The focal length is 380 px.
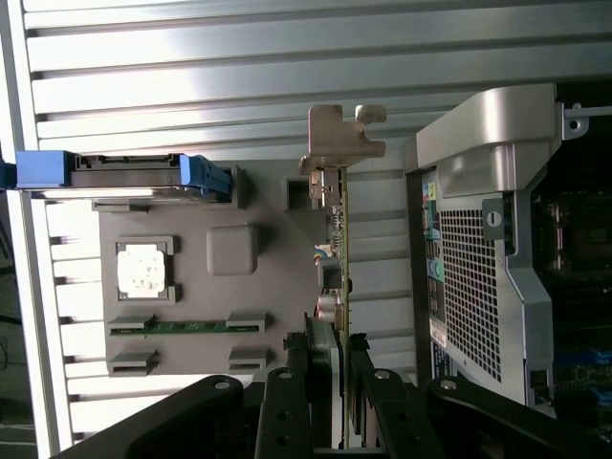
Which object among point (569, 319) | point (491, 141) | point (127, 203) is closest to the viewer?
point (491, 141)

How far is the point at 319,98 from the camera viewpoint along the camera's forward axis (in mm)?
366

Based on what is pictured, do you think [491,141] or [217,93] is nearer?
[491,141]

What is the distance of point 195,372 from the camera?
0.371 m

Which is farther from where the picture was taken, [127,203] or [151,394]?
[151,394]

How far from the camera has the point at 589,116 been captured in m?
0.204

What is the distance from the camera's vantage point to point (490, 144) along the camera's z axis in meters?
0.210

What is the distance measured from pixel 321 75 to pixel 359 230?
0.156 metres

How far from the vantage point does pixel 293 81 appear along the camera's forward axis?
365 millimetres

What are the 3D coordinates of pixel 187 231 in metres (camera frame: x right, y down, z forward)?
(-0.113, -0.002, 0.364)

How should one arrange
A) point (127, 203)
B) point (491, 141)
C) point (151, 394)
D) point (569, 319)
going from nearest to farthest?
1. point (491, 141)
2. point (127, 203)
3. point (569, 319)
4. point (151, 394)

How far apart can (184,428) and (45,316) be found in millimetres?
369

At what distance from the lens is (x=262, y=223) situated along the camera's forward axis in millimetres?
366

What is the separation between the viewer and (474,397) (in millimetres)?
97

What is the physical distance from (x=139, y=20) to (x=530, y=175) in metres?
0.367

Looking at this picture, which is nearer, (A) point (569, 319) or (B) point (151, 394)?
(A) point (569, 319)

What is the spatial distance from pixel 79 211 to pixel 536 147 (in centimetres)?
38.5

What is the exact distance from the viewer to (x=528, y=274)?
21.8cm

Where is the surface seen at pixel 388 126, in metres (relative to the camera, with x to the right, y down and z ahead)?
(0.082, -0.105, 0.368)

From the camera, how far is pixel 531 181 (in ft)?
0.712

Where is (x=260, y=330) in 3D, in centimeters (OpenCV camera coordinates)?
(-4.1, 8.8, 34.5)

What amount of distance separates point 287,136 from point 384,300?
0.189 meters

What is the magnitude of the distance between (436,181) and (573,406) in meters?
0.267
